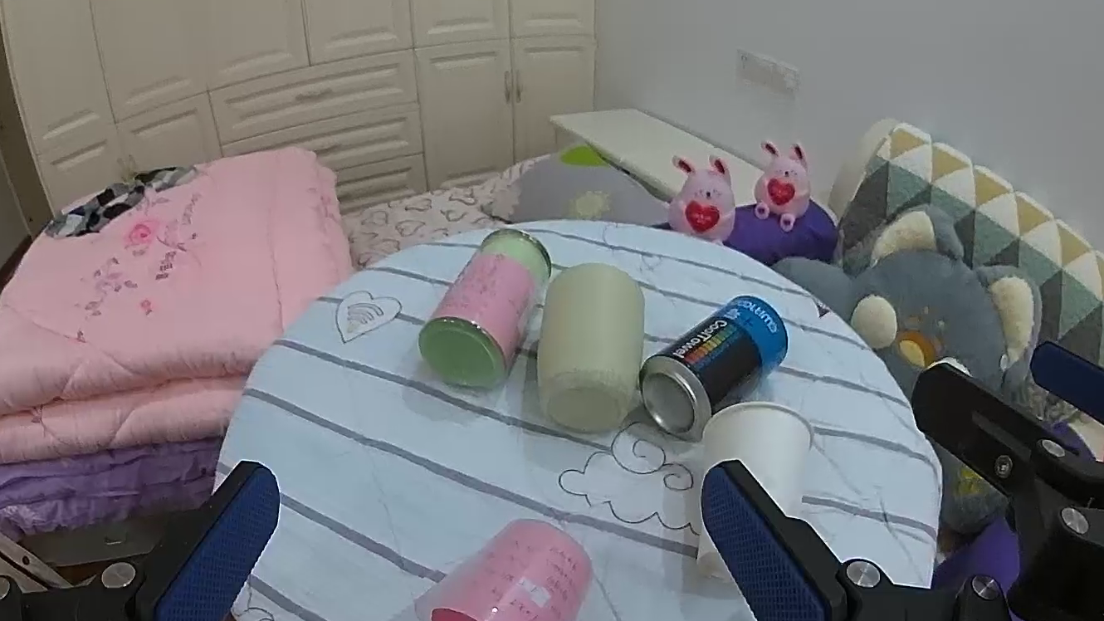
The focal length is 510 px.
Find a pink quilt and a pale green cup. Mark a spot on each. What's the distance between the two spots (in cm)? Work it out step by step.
Pink quilt: pixel (131, 331), depth ≈ 70.3 cm
Pale green cup: pixel (592, 331), depth ≈ 33.2 cm
Difference across the image ≈ 66.2 cm
Depth difference = 70.3 - 33.2 = 37.1 cm
Distance = √(difference across the image² + depth difference²) = √(66.2² + 37.1²) = 75.9 cm
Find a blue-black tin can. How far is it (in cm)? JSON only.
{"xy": [726, 354], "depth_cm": 31.1}
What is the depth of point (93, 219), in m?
1.057
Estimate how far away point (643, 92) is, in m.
1.787
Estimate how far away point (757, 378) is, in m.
0.324
